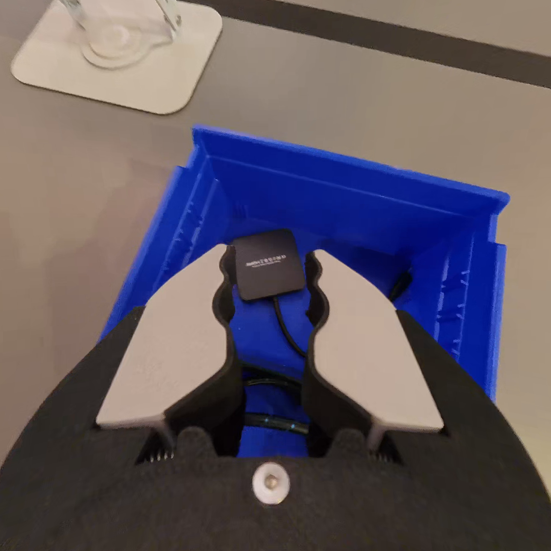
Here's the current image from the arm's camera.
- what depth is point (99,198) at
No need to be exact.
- approximately 12 inches
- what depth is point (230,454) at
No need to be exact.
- approximately 9 inches
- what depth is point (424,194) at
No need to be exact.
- approximately 8 inches
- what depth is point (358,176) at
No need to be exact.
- approximately 8 inches
